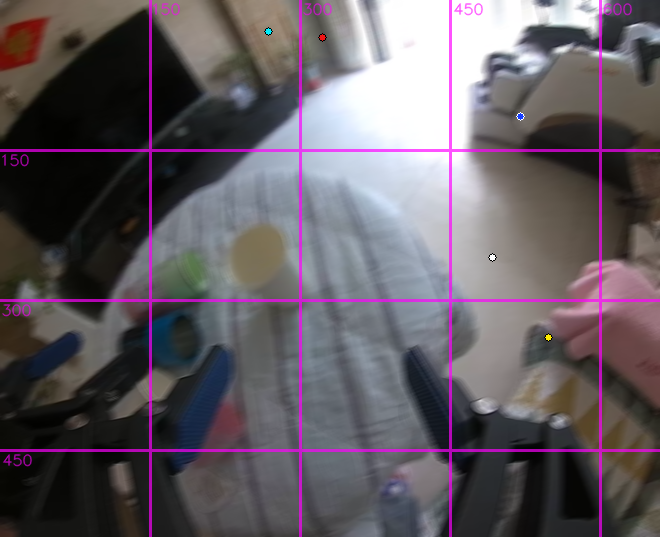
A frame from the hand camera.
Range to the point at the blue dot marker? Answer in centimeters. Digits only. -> 103.8
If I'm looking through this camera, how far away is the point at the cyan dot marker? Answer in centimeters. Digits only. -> 160.9
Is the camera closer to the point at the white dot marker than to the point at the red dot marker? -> Yep.
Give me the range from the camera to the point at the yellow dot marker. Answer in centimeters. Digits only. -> 54.5
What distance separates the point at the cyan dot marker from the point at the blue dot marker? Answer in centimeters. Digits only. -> 183.9
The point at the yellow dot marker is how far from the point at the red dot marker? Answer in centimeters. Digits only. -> 280.6
